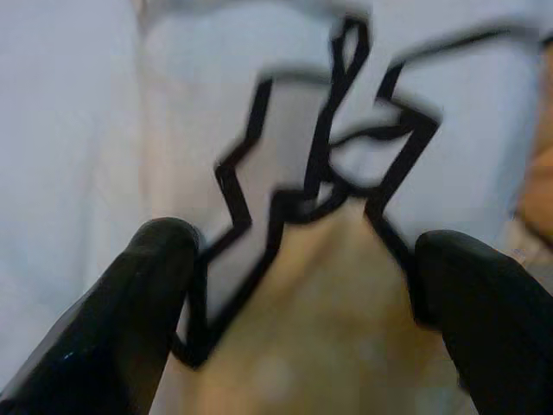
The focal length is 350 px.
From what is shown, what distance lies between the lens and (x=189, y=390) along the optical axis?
0.311ft

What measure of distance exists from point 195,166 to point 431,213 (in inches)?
2.80

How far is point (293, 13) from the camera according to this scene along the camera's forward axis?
12.3 cm

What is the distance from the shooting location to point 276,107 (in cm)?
11.0

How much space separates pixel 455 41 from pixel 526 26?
0.022m

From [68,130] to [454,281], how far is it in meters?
0.128

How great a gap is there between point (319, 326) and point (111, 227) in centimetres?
6.9

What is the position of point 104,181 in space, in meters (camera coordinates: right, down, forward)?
(-0.056, -0.008, 0.113)

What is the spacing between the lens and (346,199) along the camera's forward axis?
4.12 inches

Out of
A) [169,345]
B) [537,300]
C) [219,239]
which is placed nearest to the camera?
[537,300]

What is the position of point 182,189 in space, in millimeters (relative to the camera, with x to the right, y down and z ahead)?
(-28, -5, 104)

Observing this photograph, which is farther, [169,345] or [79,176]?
[79,176]

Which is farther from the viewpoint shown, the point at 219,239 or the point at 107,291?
the point at 219,239

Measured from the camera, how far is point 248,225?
10.3 centimetres

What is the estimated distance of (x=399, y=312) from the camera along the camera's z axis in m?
0.099

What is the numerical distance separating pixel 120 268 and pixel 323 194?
59mm

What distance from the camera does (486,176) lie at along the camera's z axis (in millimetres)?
103

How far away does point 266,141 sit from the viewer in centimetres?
10.7

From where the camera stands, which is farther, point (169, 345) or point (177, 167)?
point (177, 167)

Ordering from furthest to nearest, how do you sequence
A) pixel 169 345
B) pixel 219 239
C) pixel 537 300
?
pixel 219 239 → pixel 169 345 → pixel 537 300

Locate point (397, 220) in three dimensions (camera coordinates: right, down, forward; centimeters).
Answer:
(3.5, 0.4, 10.3)

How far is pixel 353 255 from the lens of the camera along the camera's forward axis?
0.102 meters

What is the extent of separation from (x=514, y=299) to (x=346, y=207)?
0.050 meters
